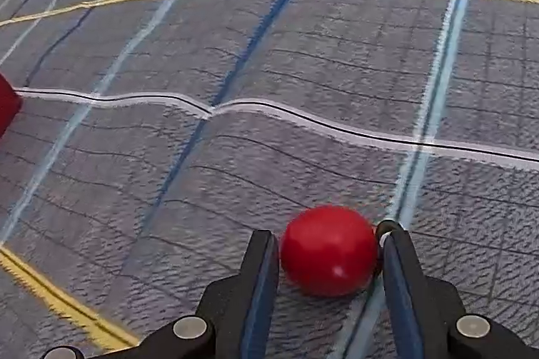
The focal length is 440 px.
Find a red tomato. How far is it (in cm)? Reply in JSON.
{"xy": [328, 250], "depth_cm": 11.1}
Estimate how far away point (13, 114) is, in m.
0.261
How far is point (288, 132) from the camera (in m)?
0.183
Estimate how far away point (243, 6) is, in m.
0.264
